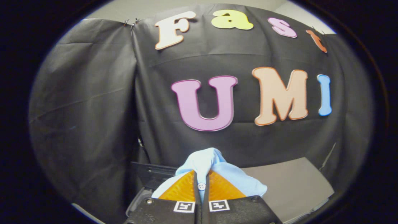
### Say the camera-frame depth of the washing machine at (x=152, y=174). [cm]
40.4 cm

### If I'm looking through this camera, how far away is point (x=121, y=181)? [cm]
40.3 cm

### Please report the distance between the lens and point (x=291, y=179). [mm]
352 mm

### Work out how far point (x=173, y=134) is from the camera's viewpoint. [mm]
635 mm

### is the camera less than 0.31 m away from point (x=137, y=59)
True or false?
false

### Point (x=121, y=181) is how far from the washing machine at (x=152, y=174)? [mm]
233 mm

